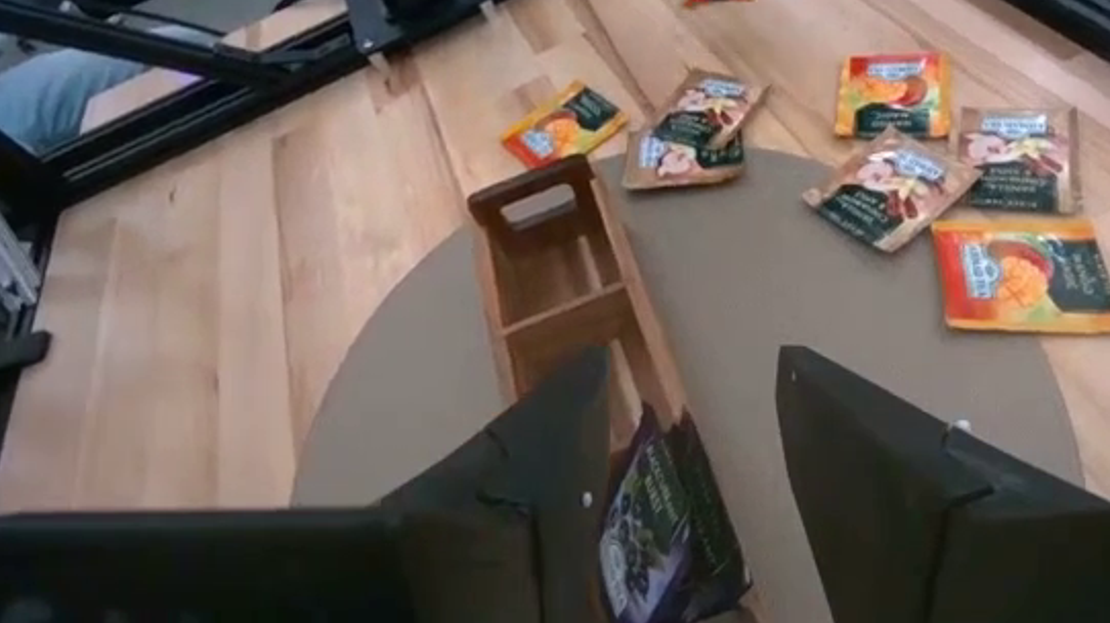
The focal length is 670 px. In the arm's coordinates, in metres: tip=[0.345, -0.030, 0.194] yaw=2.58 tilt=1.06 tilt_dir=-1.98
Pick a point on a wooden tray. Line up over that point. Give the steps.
Wooden tray: at (551, 277)
Spot straight below the gripper: (792, 618)
Gap right in the image ≈ -0.112 m
Gap up in the image ≈ 0.179 m
Image right, in the arm's axes = (cos(yaw), sin(yaw)) = (cos(2.58), sin(2.58)) = (-0.846, 0.533)
Image up, in the arm's axes = (-sin(yaw), cos(yaw)) = (-0.533, -0.846)
Move = gap right × image right + gap up × image up = -0.112 × (-0.846, 0.533) + 0.179 × (-0.533, -0.846) = (-0.001, -0.211) m
New position = tip + move = (0.345, -0.030) + (-0.001, -0.211) = (0.344, -0.241) m
Length of the move = √((-0.001)² + (-0.211)²) = 0.211 m
Lined up to begin with (within 0.02 m)? 0.211 ≥ 0.02, so no
